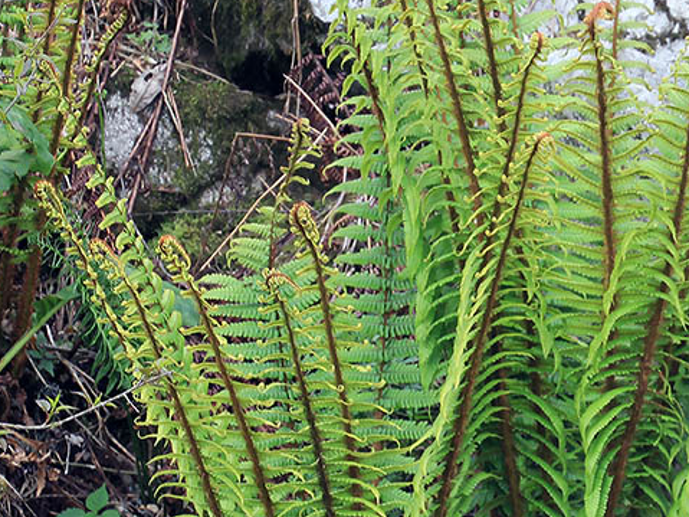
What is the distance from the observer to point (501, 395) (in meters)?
2.20

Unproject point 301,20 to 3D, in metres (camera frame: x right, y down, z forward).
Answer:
(-0.10, -0.57, 3.18)

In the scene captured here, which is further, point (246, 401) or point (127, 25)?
point (127, 25)

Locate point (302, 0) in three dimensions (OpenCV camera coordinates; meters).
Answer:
(-0.10, -0.62, 3.18)

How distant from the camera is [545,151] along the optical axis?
1.94 metres

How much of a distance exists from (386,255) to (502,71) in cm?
39

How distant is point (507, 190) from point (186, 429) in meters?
0.61

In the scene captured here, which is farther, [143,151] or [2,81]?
[143,151]

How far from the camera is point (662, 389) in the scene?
2.21m

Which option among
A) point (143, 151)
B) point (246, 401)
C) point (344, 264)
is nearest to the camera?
point (246, 401)

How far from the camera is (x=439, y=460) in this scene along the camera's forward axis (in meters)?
2.12

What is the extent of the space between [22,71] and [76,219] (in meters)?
0.35

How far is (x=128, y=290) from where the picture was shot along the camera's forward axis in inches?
79.6

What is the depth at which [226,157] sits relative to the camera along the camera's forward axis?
3161 mm

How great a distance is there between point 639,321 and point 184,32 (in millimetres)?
1628

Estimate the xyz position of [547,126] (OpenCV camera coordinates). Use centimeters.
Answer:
(32, -21, 208)

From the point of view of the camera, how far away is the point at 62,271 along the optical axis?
2.78 meters

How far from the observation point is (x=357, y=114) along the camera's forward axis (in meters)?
2.27

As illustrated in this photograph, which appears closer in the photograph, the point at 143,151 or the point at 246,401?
the point at 246,401

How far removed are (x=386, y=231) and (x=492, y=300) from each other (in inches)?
13.6

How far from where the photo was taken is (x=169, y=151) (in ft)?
10.4

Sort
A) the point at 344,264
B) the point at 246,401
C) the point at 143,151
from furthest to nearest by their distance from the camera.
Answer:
the point at 143,151 > the point at 344,264 > the point at 246,401

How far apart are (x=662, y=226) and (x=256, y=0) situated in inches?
58.8
